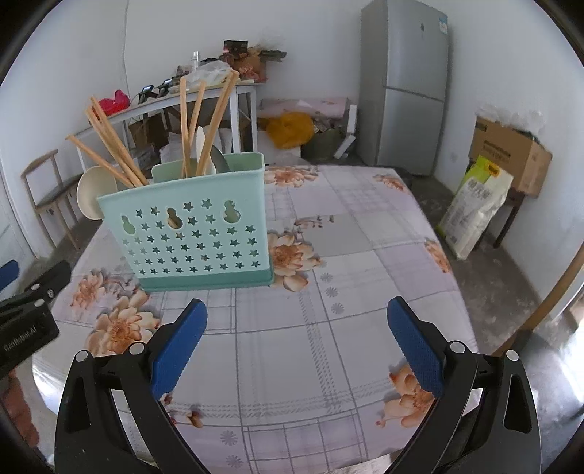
Let me know the depth of the point at (412, 340). Measure in millimetres. A rough figure will do. Use a full sentence. The image puts the point at (412, 340) at a depth of 78mm.
Which of the point at (222, 367) and the point at (377, 137) is at the front, depth-wise? Use a full sentence. Looking at the point at (222, 367) and the point at (377, 137), the camera sits closer to the point at (222, 367).
Find the depth of the point at (474, 234). Measure in millimetres. A rough figure will do. Use a full sentence. Looking through the camera, the point at (474, 234) is about 864mm away.
What depth would a depth sensor at the camera report for the point at (386, 273)? Measure in millimetres. A rough figure will do. Use a full sentence. Along the camera's viewing axis, the point at (386, 273) is 279mm out.
